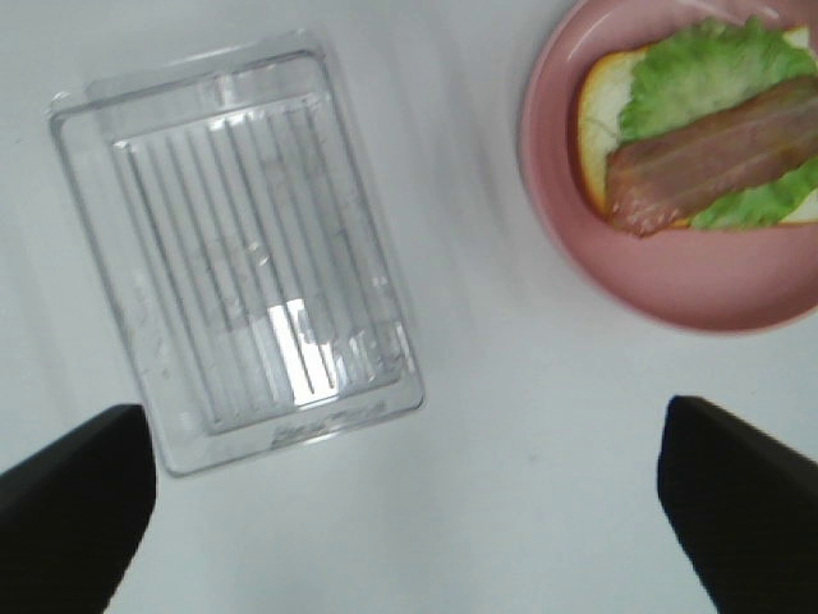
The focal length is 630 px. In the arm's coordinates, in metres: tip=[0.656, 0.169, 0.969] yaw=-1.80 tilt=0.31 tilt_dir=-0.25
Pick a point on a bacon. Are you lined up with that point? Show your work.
Bacon: pixel (666, 178)
Spot straight below the gripper: (394, 314)
Error right in the image ≈ 0.140 m
Error up in the image ≈ 0.077 m
Image right, in the arm's axes = (cos(yaw), sin(yaw)) = (cos(-1.80), sin(-1.80)) = (-0.227, -0.974)
Image up, in the arm's axes = (-sin(yaw), cos(yaw)) = (0.974, -0.227)
Move = error right × image right + error up × image up = 0.140 × (-0.227, -0.974) + 0.077 × (0.974, -0.227) = (0.043, -0.154) m
New position = tip + move = (0.656, 0.169) + (0.043, -0.154) = (0.699, 0.015) m
Distance to move = √(0.043² + (-0.154)²) = 0.160 m
Lined up (within 0.02 m)? 0.160 ≥ 0.02, so no
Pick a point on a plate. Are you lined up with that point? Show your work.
Plate: pixel (750, 280)
Spot straight below the gripper: (394, 314)
Error right in the image ≈ 0.201 m
Error up in the image ≈ 0.023 m
Image right, in the arm's axes = (cos(yaw), sin(yaw)) = (cos(-1.80), sin(-1.80)) = (-0.227, -0.974)
Image up, in the arm's axes = (-sin(yaw), cos(yaw)) = (0.974, -0.227)
Move = error right × image right + error up × image up = 0.201 × (-0.227, -0.974) + 0.023 × (0.974, -0.227) = (-0.023, -0.201) m
New position = tip + move = (0.656, 0.169) + (-0.023, -0.201) = (0.633, -0.032) m
Distance to move = √((-0.023)² + (-0.201)²) = 0.202 m
Lined up (within 0.02 m)? 0.202 ≥ 0.02, so no
